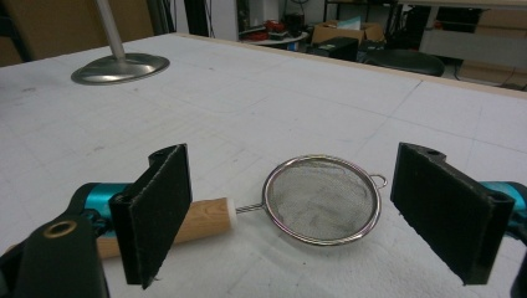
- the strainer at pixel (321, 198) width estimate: 6.9 cm
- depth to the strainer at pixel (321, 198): 18.1 cm
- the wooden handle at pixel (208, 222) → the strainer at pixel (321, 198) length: 7.7 cm
